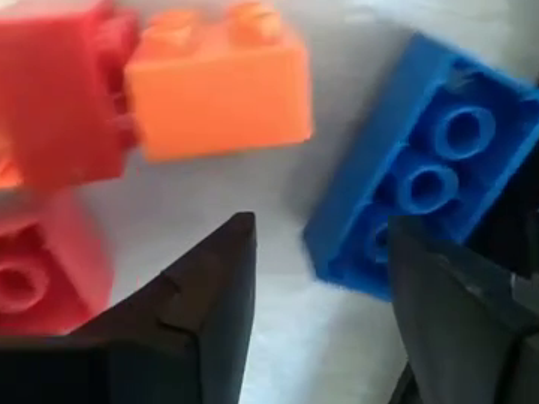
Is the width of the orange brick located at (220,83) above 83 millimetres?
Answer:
no
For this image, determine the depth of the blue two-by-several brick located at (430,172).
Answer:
119 millimetres
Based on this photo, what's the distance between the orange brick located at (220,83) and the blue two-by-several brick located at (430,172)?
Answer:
59 millimetres
